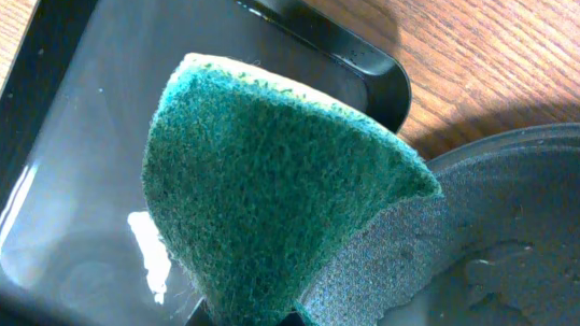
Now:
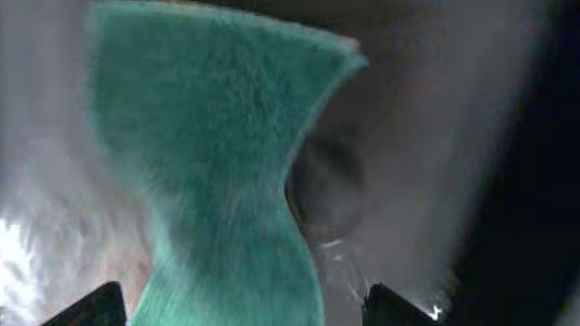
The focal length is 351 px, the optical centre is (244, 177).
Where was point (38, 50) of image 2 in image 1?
[110, 38]
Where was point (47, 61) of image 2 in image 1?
[113, 46]
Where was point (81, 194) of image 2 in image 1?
[102, 124]
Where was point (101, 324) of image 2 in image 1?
on the gripper
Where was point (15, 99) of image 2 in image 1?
[85, 59]
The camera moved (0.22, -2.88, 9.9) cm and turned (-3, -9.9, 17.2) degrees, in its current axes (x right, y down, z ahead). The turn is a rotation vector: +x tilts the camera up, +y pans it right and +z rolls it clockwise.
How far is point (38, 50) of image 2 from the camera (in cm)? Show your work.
In image 1: (110, 38)
Lens distortion: small
With the camera's turn undone = (110, 38) rotated by (3, 9.9, -17.2) degrees = (138, 61)
Shift in x = 138 - 38 = 100 px
Pixels from centre = 138 - 244 = -106 px
Depth = (focal length * move right - pixels from centre * move ahead) / shift = (351 * 0.22 - (-106) * 9.9) / 100 = (77.22 - (-1049.4)) / 100 = 1126.62 / 100 = 11.3 cm
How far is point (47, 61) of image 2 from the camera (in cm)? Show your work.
In image 1: (113, 46)
Lens distortion: small
With the camera's turn undone = (113, 46) rotated by (3, 9.9, -17.2) degrees = (142, 67)
Shift in x = 142 - 47 = 95 px
Pixels from centre = 142 - 244 = -102 px
Depth = (focal length * move right - pixels from centre * move ahead) / shift = (351 * 0.22 - (-102) * 9.9) / 95 = (77.22 - (-1009.8)) / 95 = 1087.02 / 95 = 11.4 cm
